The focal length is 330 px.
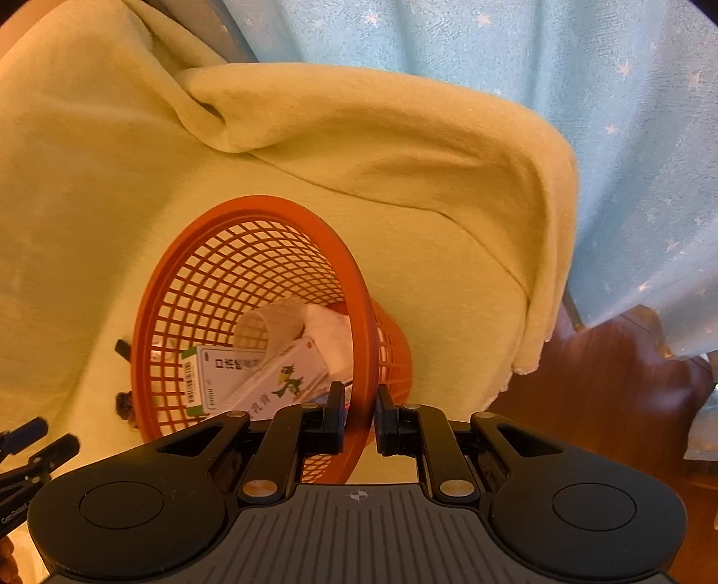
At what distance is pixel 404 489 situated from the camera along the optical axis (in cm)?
5.7

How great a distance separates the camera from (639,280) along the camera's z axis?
371 millimetres

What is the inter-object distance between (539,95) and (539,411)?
0.611 m

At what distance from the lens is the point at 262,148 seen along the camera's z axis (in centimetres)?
45.5

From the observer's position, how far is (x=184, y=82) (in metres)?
0.375

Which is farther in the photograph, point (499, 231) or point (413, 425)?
point (499, 231)

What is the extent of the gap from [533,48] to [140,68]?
0.525m

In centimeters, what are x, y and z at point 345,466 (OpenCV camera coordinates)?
(-0.4, 6.0, 11.9)

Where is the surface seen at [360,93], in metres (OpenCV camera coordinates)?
(0.003, -0.209, 0.274)

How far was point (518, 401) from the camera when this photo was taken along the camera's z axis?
65.0cm

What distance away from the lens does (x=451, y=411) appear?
34.0cm

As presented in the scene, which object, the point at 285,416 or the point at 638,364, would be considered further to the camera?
the point at 638,364

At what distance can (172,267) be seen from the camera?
0.644 feet

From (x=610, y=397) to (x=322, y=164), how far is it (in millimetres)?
770

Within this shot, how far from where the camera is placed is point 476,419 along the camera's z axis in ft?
0.279

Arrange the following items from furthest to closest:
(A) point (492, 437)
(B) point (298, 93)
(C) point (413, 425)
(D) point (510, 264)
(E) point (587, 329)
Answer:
(E) point (587, 329)
(D) point (510, 264)
(B) point (298, 93)
(C) point (413, 425)
(A) point (492, 437)

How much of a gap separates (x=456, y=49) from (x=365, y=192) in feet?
0.724

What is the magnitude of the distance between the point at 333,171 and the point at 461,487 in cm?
40.3

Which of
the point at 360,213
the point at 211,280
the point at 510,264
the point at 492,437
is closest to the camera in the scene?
the point at 492,437

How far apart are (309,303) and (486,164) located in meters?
0.199

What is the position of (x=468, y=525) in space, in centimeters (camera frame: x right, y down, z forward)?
(1.9, 3.6, 4.6)

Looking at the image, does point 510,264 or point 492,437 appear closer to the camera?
point 492,437

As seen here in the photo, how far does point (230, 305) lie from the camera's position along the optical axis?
23.6 centimetres
